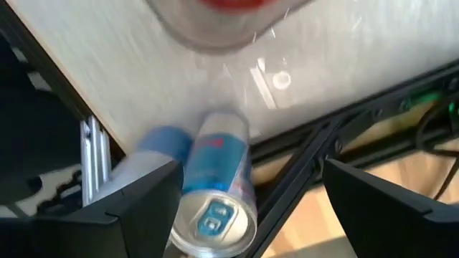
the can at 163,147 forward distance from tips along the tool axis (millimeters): 98
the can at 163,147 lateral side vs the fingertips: left
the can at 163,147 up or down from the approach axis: down
